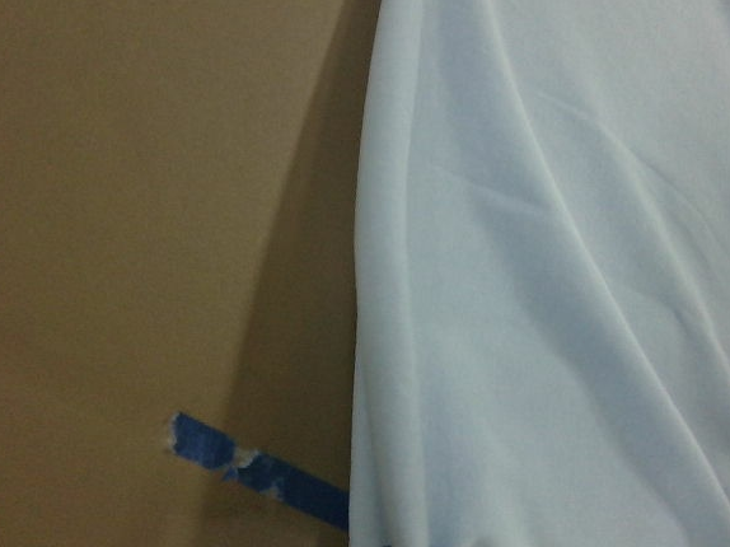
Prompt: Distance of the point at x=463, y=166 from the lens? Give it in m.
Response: 0.206m

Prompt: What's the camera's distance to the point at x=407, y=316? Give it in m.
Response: 0.175m

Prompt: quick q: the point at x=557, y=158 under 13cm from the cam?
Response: no

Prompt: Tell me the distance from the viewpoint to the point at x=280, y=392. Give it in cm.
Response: 16.9cm

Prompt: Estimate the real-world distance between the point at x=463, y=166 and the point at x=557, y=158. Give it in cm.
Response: 4.9cm

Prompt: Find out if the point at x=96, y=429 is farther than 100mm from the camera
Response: yes

